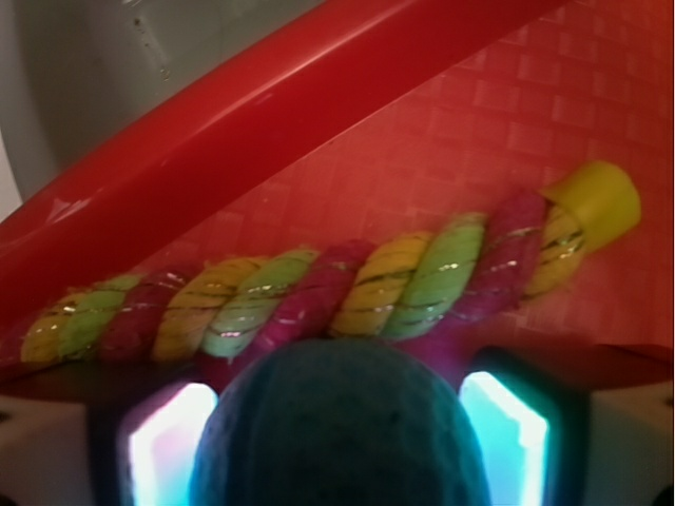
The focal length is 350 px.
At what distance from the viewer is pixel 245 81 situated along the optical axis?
7.2cm
